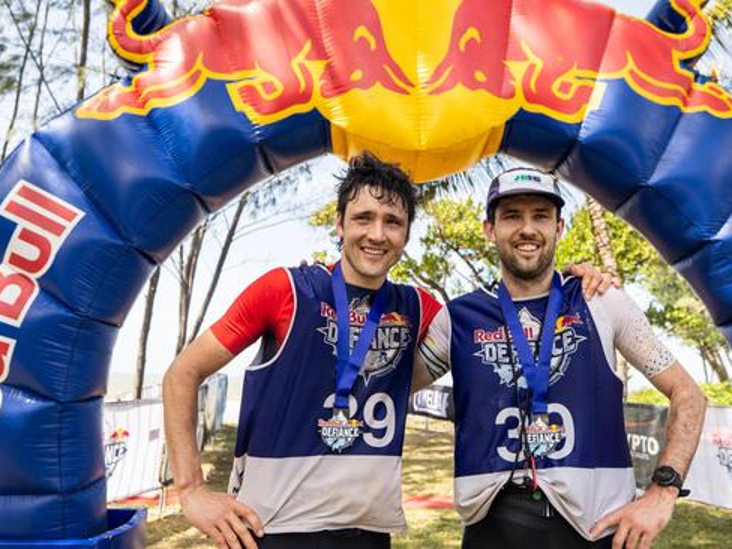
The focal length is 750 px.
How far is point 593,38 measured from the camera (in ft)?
11.6

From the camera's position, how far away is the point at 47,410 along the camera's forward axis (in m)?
3.21

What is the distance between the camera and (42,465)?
3.18m

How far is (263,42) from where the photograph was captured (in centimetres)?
354

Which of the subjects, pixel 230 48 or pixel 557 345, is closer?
pixel 557 345

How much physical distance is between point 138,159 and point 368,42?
1180 mm

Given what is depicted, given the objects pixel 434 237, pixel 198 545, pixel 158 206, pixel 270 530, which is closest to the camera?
pixel 270 530

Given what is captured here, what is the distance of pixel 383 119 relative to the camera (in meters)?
3.44

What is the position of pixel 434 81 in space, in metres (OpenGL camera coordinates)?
(0.32, 0.90, -3.47)

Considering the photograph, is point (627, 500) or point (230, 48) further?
point (230, 48)

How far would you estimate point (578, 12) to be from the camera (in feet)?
11.8

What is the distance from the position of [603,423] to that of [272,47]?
2.24m

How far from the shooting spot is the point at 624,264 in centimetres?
1787

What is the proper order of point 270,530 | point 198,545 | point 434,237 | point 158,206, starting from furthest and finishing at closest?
1. point 434,237
2. point 198,545
3. point 158,206
4. point 270,530

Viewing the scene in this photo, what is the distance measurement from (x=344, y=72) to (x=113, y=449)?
589 centimetres

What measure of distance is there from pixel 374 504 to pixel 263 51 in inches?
83.8

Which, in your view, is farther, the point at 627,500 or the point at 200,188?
the point at 200,188

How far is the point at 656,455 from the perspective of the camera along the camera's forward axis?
8.98 m

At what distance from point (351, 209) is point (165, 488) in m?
7.80

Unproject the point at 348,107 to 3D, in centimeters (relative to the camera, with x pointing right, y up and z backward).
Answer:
(-8, 77, -346)

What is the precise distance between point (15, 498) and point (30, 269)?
963 mm

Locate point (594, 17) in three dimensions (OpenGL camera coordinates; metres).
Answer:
(1.10, 1.24, -3.57)

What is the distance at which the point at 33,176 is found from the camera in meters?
3.35
